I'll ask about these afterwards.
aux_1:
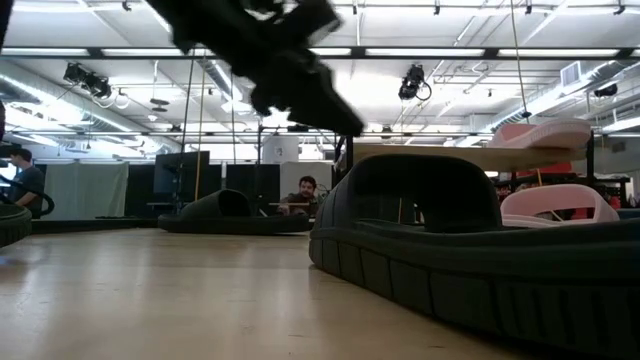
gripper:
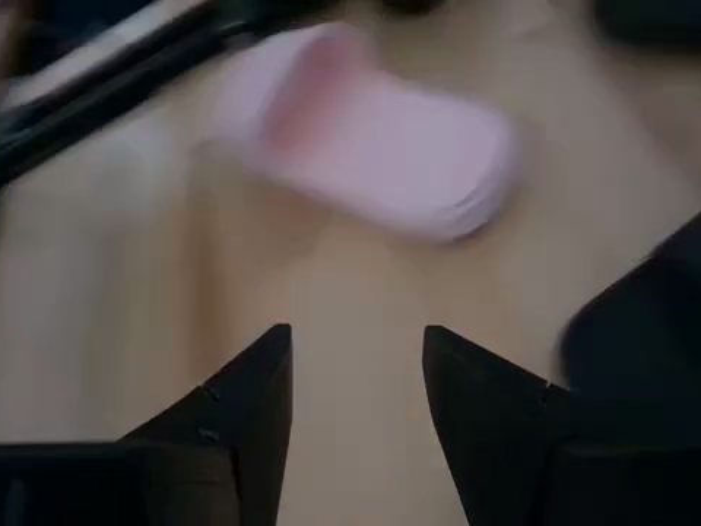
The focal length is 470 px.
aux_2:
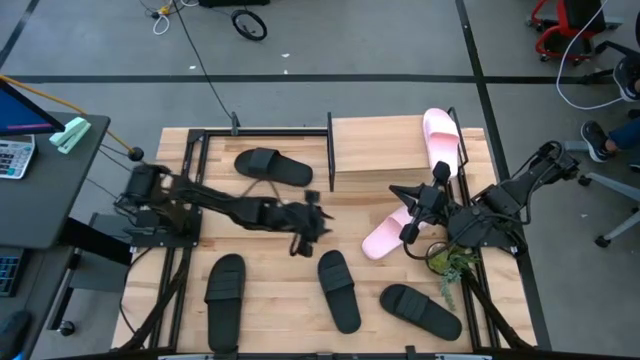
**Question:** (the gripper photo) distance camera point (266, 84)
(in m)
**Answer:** 0.284 metres.

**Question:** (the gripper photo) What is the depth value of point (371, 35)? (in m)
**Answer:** 0.386 metres.

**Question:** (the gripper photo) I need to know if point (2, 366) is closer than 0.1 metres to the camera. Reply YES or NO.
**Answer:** NO.

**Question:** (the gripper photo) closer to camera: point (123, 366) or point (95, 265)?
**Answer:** Point (123, 366).

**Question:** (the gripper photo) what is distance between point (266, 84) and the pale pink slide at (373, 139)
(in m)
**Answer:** 0.073 metres.

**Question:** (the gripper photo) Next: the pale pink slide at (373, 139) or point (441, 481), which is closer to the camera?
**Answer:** Point (441, 481).

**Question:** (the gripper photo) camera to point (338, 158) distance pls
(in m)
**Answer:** 0.287 metres.

